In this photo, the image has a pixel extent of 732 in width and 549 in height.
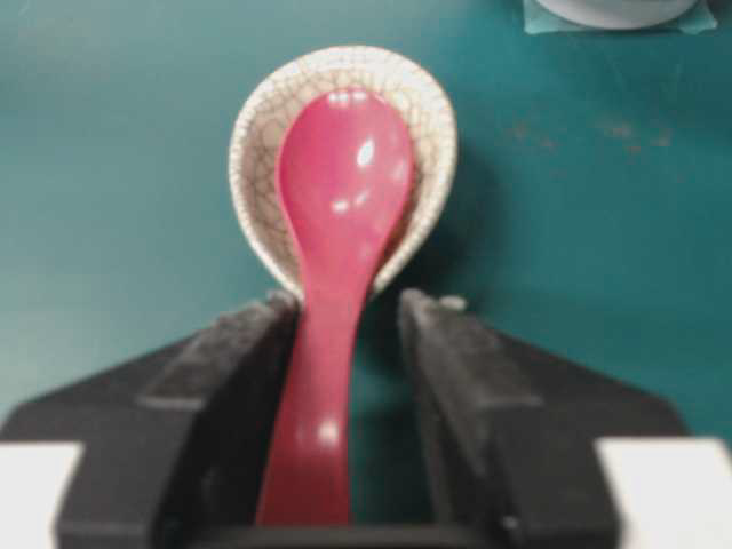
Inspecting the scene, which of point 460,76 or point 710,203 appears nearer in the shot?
point 710,203

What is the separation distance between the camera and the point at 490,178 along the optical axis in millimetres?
224

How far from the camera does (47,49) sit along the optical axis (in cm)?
27.1

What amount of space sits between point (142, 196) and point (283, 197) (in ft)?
0.184

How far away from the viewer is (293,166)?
20.4 cm

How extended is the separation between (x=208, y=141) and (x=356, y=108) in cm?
5.8

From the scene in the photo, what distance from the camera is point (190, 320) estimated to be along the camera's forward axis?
0.204 m

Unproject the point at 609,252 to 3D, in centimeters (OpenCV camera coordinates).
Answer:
(6.9, -0.9, 20.7)

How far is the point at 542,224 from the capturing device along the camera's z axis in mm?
214

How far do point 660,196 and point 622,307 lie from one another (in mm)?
41

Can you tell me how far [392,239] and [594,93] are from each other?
0.317 feet

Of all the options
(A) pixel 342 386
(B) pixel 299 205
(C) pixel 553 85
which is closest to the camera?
(A) pixel 342 386

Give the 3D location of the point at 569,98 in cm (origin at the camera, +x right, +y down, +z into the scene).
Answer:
(6.7, -6.0, 24.0)

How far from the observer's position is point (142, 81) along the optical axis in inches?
10.17

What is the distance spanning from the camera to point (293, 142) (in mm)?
207

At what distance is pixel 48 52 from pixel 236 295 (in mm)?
133

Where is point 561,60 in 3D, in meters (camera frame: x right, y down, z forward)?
(0.067, -0.076, 0.250)

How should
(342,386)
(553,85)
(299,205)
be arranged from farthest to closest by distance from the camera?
(553,85) > (299,205) > (342,386)

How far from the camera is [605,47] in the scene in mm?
252

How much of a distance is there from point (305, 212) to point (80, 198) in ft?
0.264

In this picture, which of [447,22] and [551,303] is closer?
[551,303]

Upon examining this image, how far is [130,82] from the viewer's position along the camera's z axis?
258mm

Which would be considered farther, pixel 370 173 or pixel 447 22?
pixel 447 22
